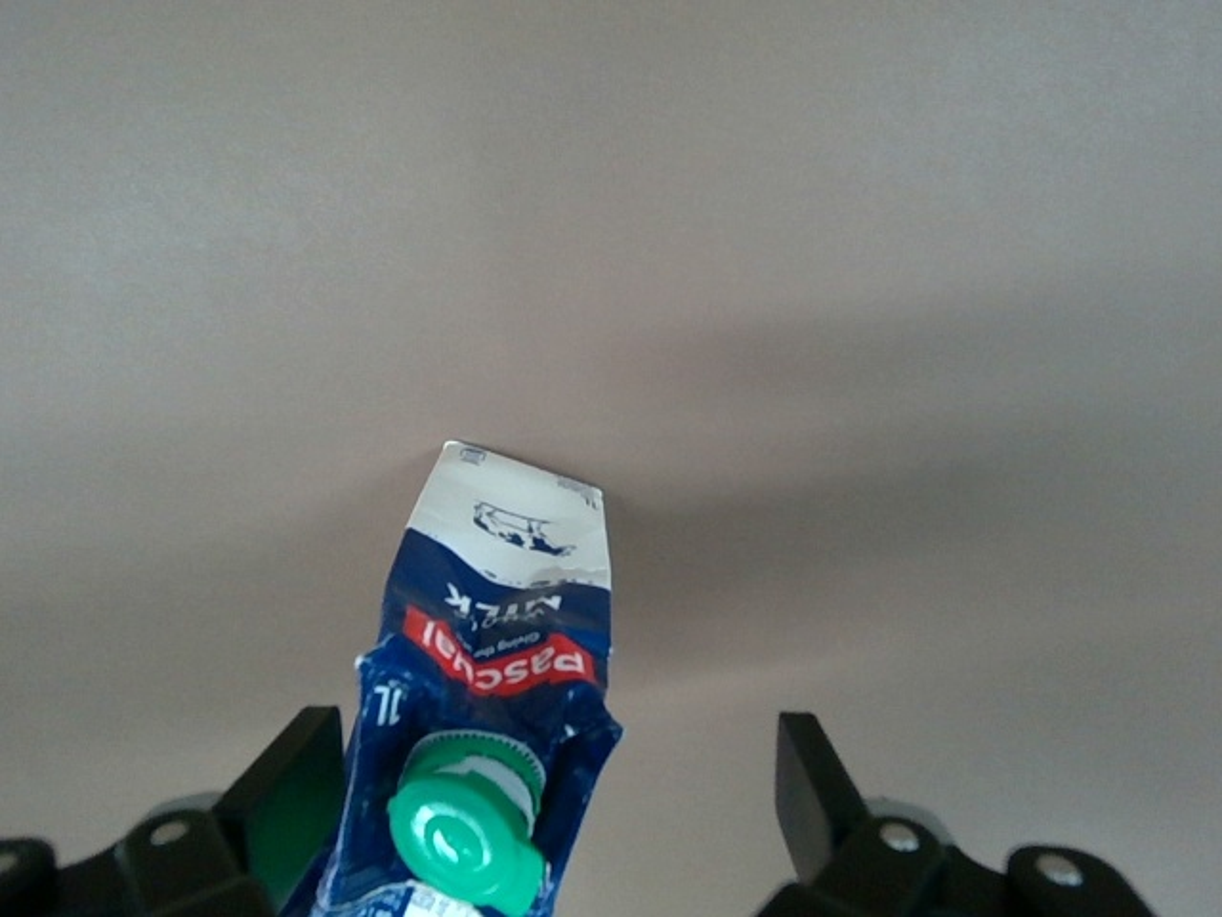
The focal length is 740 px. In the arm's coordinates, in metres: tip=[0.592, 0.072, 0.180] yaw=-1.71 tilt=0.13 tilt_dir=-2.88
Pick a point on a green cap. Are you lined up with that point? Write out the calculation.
Green cap: at (464, 807)
Spot straight below the gripper: (567, 708)
Gap right in the image ~ -0.021 m
Gap up in the image ~ -0.005 m
Image right, in the arm's axes = (cos(yaw), sin(yaw)) = (cos(-1.71), sin(-1.71)) = (-0.139, -0.990)
Image up, in the arm's axes = (-sin(yaw), cos(yaw)) = (0.990, -0.139)
Move = gap right * image right + gap up * image up = -0.021 * (-0.139, -0.990) + (-0.005) * (0.990, -0.139) = (-0.002, 0.021) m
Target = tip + move = (0.592, 0.072) + (-0.002, 0.021) = (0.590, 0.093) m
Length of the move = sqrt((-0.002)**2 + 0.021**2) = 0.021 m
Lined up (within 0.02 m)? 0.021 >= 0.02, so no
